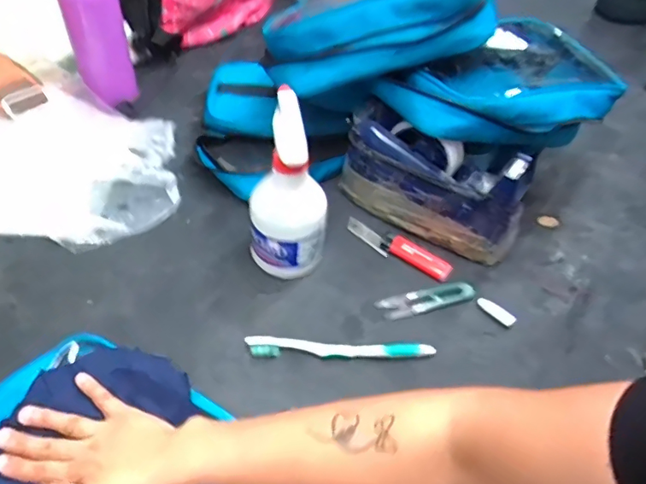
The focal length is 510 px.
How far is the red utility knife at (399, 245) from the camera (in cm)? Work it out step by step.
Edges: (347, 225), (451, 273)
True span parallel to the image plane ≈ 13.1 cm
Apparent span = √((451 - 347)² + (273 - 225)²) = 115 px
Distance from the camera = focal length × true span / apparent span = 510 × 13.1 / 115 = 58.1 cm
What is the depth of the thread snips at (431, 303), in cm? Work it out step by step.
Edges: (377, 308), (471, 285)
True span parallel to the image plane ≈ 10.2 cm
Apparent span = √((471 - 377)² + (308 - 285)²) = 97 px
Distance from the camera = focal length × true span / apparent span = 510 × 10.2 / 97 = 53.6 cm
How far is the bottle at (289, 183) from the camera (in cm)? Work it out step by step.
Edges: (287, 84), (287, 279)
True span parallel to the image plane ≈ 20.0 cm
Apparent span = 279 - 84 = 195 px
Distance from the camera = focal length × true span / apparent span = 510 × 20.0 / 195 = 52.3 cm
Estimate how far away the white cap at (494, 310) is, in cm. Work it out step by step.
Edges: (478, 298), (513, 324)
True span parallel to the image plane ≈ 4.5 cm
Apparent span = √((513 - 478)² + (324 - 298)²) = 44 px
Distance from the camera = focal length × true span / apparent span = 510 × 4.5 / 44 = 52.2 cm
